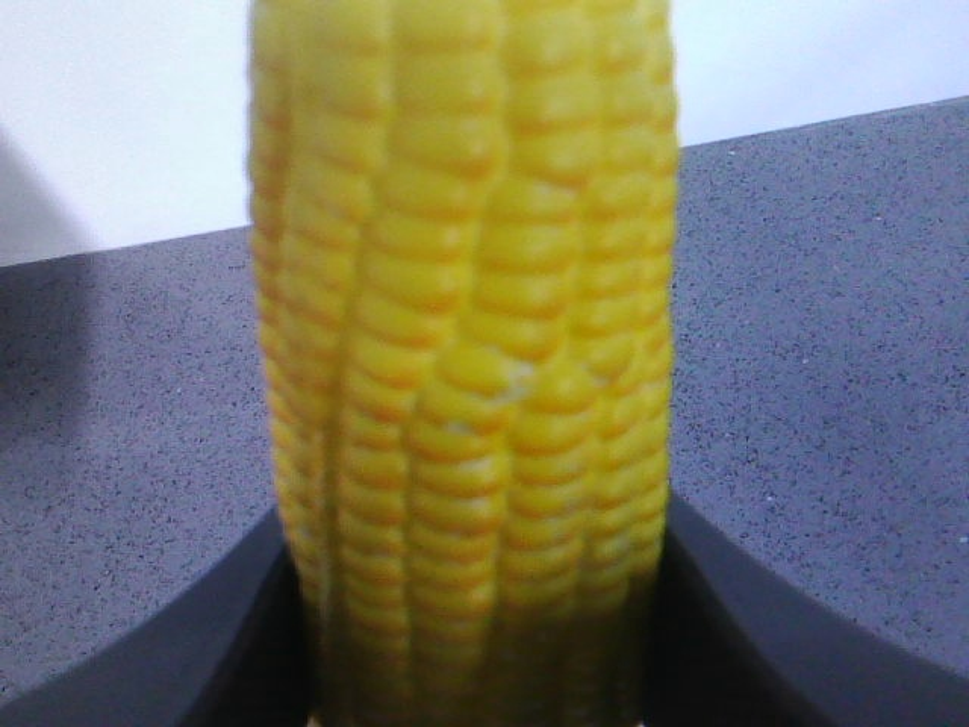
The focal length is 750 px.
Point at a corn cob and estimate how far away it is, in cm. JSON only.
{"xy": [462, 162], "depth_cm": 6.9}
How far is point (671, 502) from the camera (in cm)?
10.0
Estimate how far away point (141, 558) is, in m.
0.443
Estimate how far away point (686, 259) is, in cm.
47.9
